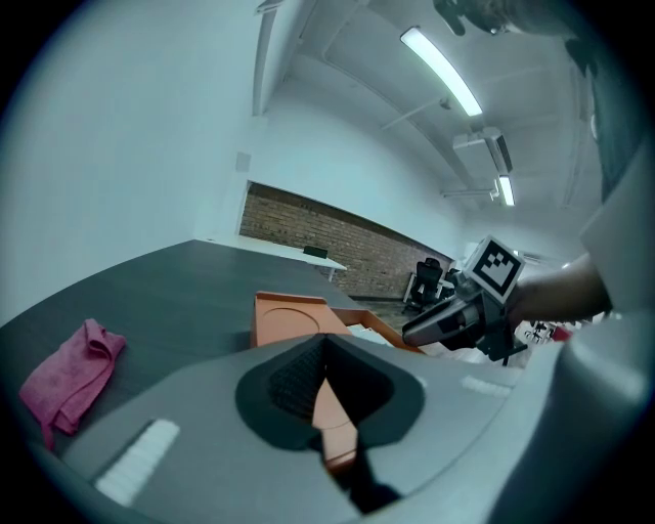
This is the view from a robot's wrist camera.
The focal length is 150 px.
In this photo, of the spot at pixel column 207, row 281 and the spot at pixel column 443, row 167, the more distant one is the spot at pixel column 443, row 167.
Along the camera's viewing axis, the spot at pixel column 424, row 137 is 1.81 m out.
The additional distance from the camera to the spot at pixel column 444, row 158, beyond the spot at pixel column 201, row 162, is 1.38 m.
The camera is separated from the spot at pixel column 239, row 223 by 1.63 m.
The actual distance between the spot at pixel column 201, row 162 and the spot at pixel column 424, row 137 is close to 2.92 m.
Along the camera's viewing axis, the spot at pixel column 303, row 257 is 1.26 m out.
